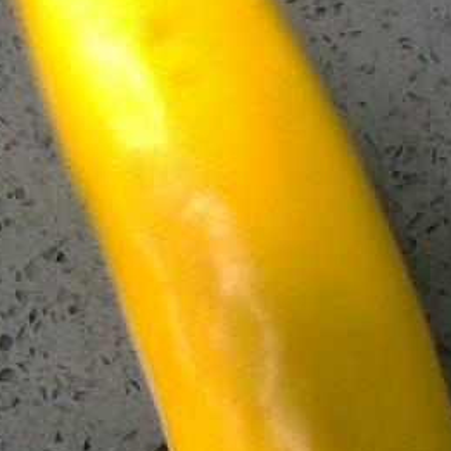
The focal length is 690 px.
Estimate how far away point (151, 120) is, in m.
0.081
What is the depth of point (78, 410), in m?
0.115
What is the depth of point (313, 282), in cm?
7.7
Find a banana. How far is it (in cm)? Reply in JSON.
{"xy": [277, 320], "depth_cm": 7.6}
